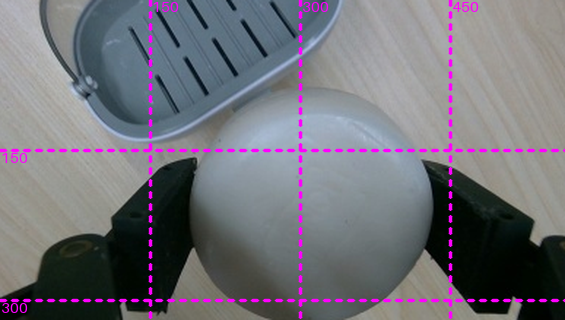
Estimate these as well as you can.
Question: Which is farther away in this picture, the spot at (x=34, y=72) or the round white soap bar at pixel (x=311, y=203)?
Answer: the spot at (x=34, y=72)

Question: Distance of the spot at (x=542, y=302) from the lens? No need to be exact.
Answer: 62 millimeters

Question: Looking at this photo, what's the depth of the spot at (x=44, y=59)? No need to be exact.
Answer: 178 millimeters

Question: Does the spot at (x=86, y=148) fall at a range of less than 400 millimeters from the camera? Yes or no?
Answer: yes

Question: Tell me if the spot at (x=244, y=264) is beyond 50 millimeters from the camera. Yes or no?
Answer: yes

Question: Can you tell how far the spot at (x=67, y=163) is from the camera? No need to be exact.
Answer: 189 millimeters

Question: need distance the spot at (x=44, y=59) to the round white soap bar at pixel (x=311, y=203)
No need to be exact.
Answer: 189 millimeters

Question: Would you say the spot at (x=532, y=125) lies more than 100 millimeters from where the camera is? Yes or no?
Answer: yes

